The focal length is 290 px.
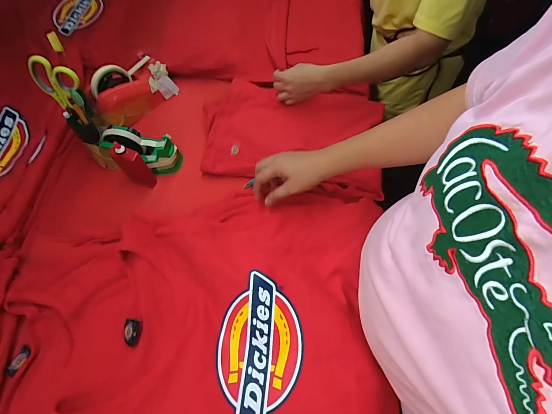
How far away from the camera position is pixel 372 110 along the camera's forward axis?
0.686 metres

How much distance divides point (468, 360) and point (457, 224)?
0.312 ft

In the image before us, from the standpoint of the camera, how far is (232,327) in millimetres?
484

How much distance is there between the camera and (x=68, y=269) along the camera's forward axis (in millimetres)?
526

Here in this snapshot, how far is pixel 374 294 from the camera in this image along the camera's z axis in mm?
352

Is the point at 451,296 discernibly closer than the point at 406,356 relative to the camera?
Yes

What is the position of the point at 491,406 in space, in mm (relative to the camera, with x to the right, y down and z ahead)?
(137, 127, 186)

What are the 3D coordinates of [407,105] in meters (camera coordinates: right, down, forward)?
(0.406, -0.314, 0.906)

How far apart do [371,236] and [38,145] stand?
2.270ft

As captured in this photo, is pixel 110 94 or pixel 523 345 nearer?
pixel 523 345

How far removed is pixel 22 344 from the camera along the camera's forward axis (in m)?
0.481

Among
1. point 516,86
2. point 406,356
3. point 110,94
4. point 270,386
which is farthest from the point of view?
point 110,94

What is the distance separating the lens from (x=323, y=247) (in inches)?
20.88

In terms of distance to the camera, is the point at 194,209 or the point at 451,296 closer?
the point at 451,296

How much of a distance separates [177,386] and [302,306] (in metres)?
0.221

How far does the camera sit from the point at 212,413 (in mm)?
420

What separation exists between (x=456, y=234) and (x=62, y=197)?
0.693 meters

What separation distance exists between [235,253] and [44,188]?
42.6cm

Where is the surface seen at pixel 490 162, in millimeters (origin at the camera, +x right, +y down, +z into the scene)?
(153, -32, 209)

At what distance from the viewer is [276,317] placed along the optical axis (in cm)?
47.9

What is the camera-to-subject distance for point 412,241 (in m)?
0.279

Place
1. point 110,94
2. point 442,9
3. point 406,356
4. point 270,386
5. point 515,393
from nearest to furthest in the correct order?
1. point 515,393
2. point 406,356
3. point 270,386
4. point 442,9
5. point 110,94

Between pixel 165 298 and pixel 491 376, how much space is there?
440 millimetres
